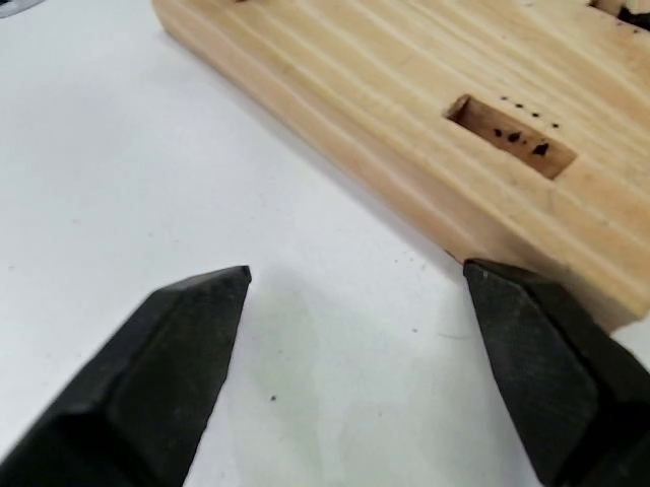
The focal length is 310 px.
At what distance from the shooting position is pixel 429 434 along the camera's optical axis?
0.287ft

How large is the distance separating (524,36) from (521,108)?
42mm

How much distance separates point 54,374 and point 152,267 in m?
0.044

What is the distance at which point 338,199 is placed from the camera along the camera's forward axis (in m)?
0.125

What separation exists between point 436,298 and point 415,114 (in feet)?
0.202

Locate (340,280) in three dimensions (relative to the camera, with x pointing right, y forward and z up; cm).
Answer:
(0.2, 11.0, -0.7)

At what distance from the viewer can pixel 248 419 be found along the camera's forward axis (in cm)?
9.0

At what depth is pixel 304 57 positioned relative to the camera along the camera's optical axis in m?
0.113

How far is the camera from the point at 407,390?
9.3cm

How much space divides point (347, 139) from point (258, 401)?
0.092 metres

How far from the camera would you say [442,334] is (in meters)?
0.100

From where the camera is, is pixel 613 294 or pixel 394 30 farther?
pixel 394 30

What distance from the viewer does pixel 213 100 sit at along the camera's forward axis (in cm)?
14.9

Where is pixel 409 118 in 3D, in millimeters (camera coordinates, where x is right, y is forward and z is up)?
(23, 99, 45)

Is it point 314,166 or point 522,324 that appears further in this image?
point 314,166

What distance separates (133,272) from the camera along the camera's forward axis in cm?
11.3

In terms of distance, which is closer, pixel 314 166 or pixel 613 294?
pixel 613 294

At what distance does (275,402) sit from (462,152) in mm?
94

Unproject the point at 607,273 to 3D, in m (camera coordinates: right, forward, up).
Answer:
(0.067, 0.076, -0.003)

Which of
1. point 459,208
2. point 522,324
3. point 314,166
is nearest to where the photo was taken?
point 522,324

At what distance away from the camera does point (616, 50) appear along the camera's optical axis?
11.4 cm

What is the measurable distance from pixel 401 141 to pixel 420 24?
0.204 ft

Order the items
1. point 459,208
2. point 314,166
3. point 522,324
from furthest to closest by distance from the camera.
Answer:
point 314,166 → point 459,208 → point 522,324
